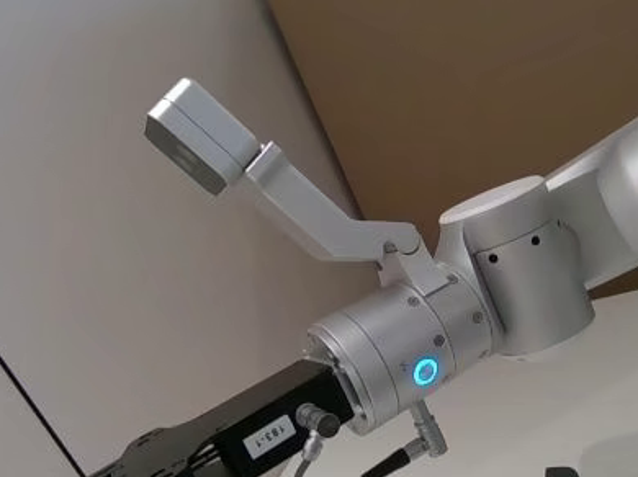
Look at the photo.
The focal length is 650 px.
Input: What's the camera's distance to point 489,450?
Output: 513 mm.
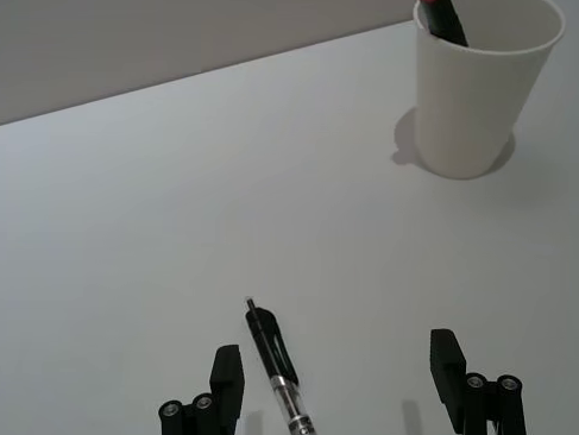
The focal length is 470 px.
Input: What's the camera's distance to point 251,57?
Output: 497 mm.
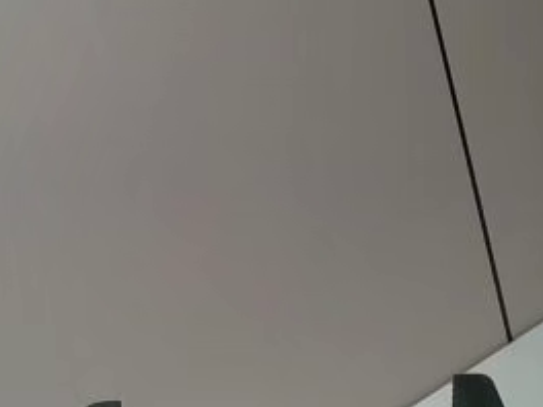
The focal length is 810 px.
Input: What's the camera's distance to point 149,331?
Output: 538 mm.
